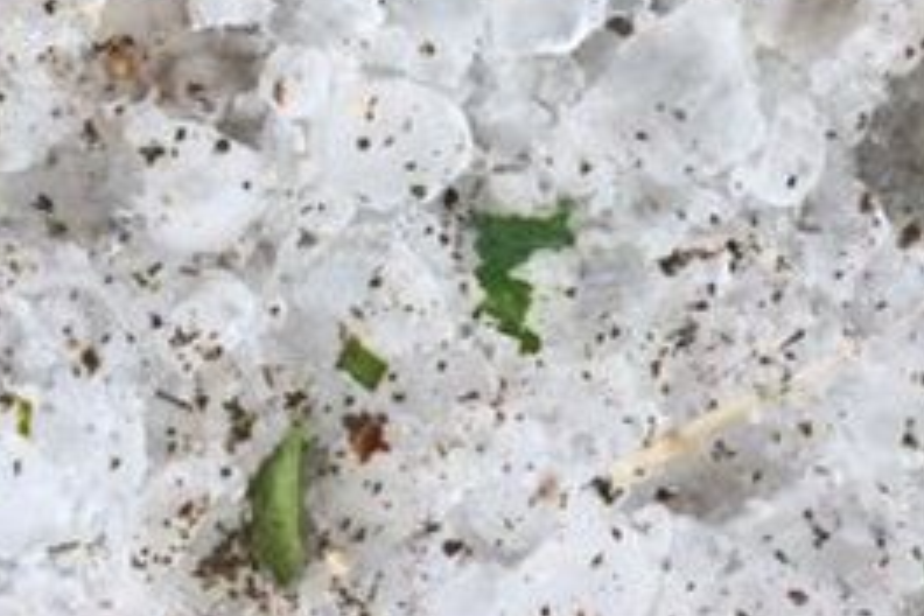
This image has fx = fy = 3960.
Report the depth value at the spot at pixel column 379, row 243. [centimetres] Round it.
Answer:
57 cm.
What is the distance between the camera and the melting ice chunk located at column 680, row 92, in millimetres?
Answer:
567 mm.
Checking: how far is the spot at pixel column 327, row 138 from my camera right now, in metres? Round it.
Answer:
0.57 m.
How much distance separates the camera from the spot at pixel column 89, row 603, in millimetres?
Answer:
571 mm.
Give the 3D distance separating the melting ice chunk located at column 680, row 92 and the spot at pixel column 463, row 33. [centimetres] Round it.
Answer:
3 cm.
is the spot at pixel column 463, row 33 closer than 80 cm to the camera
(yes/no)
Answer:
Yes.
